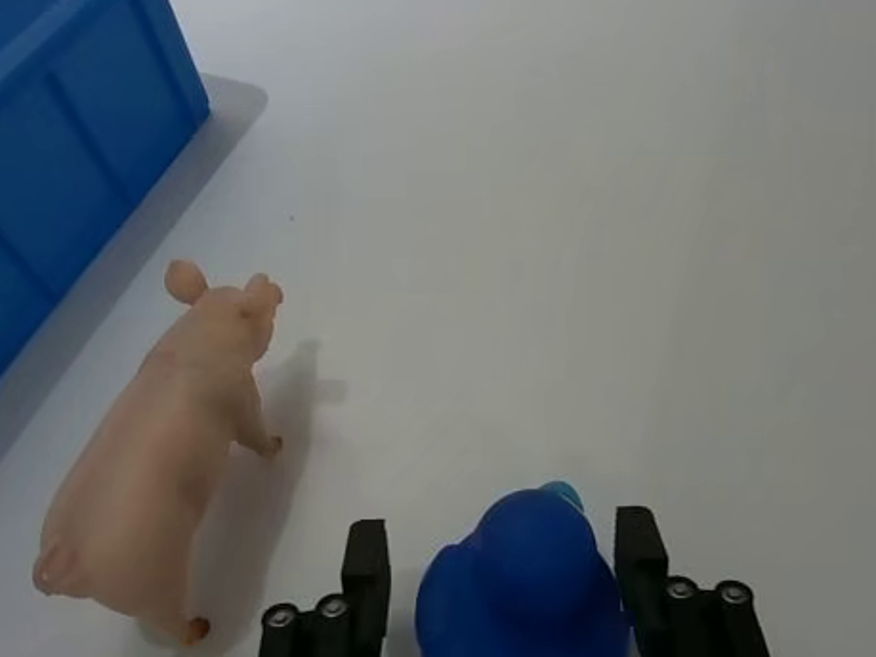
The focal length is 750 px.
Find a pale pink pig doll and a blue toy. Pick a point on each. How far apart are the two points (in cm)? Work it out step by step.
Pale pink pig doll: at (159, 457), depth: about 16.2 cm
Blue toy: at (516, 600), depth: about 15.2 cm
Gap in the image plane: about 8.1 cm
Depth gap = 16.2 - 15.2 = 1.0 cm
Total distance = sqrt(gap in the image plane^2 + depth gap^2) = sqrt(8.1^2 + 1.0^2) = 8.2 cm
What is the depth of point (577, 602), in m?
0.153
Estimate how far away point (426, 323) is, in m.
0.238
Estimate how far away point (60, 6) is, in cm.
22.9
